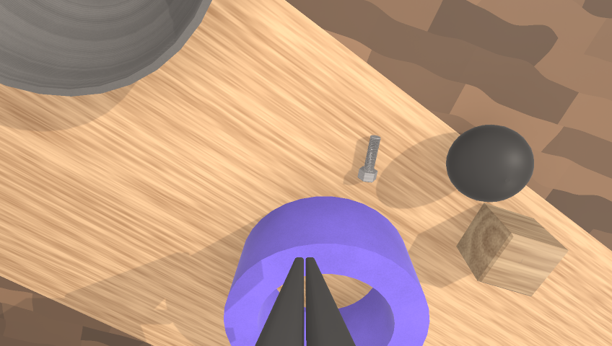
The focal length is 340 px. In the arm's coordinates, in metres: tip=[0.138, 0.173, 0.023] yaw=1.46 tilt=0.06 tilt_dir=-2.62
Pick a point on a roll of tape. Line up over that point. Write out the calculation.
Roll of tape: at (335, 250)
Going straight down, the gripper lands at: (308, 194)
Error right in the picture: about 0.015 m
Error up in the picture: about -0.005 m
Picture right, in the arm's axes = (cos(yaw), sin(yaw)) = (cos(1.46), sin(1.46)) = (0.111, 0.994)
Picture up, in the arm's axes = (-sin(yaw), cos(yaw)) = (-0.994, 0.111)
Move = error right * picture right + error up * picture up = 0.015 * (0.111, 0.994) + (-0.005) * (-0.994, 0.111) = (0.007, 0.014) m
New position = tip + move = (0.138, 0.173) + (0.007, 0.014) = (0.145, 0.187) m
Length of the move = sqrt(0.007^2 + 0.014^2) = 0.016 m
Lined up before the move (within 0.02 m)? 0.016 < 0.02, so yes
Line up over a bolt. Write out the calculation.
Bolt: at (370, 161)
Going straight down, the gripper lands at: (308, 194)
Error right in the picture: about 0.035 m
Error up in the picture: about 0.025 m
Picture right, in the arm's axes = (cos(yaw), sin(yaw)) = (cos(1.46), sin(1.46)) = (0.111, 0.994)
Picture up, in the arm's axes = (-sin(yaw), cos(yaw)) = (-0.994, 0.111)
Move = error right * picture right + error up * picture up = 0.035 * (0.111, 0.994) + 0.025 * (-0.994, 0.111) = (-0.021, 0.038) m
New position = tip + move = (0.138, 0.173) + (-0.021, 0.038) = (0.117, 0.211) m
Length of the move = sqrt((-0.021)^2 + 0.038^2) = 0.043 m
Lined up before the move (within 0.02 m)? 0.043 >= 0.02, so no
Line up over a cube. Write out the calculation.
Cube: at (509, 250)
Going straight down, the gripper lands at: (308, 194)
Error right in the picture: about 0.107 m
Error up in the picture: about -0.014 m
Picture right, in the arm's axes = (cos(yaw), sin(yaw)) = (cos(1.46), sin(1.46)) = (0.111, 0.994)
Picture up, in the arm's axes = (-sin(yaw), cos(yaw)) = (-0.994, 0.111)
Move = error right * picture right + error up * picture up = 0.107 * (0.111, 0.994) + (-0.014) * (-0.994, 0.111) = (0.026, 0.105) m
New position = tip + move = (0.138, 0.173) + (0.026, 0.105) = (0.164, 0.278) m
Length of the move = sqrt(0.026^2 + 0.105^2) = 0.108 m
Lined up before the move (within 0.02 m)? 0.108 >= 0.02, so no
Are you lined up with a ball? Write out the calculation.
Ball: at (490, 163)
Going straight down, the gripper lands at: (308, 194)
Error right in the picture: about 0.085 m
Error up in the picture: about 0.037 m
Picture right, in the arm's axes = (cos(yaw), sin(yaw)) = (cos(1.46), sin(1.46)) = (0.111, 0.994)
Picture up, in the arm's axes = (-sin(yaw), cos(yaw)) = (-0.994, 0.111)
Move = error right * picture right + error up * picture up = 0.085 * (0.111, 0.994) + 0.037 * (-0.994, 0.111) = (-0.027, 0.089) m
New position = tip + move = (0.138, 0.173) + (-0.027, 0.089) = (0.111, 0.262) m
Length of the move = sqrt((-0.027)^2 + 0.089^2) = 0.093 m
Lined up (within 0.02 m)? 0.093 >= 0.02, so no
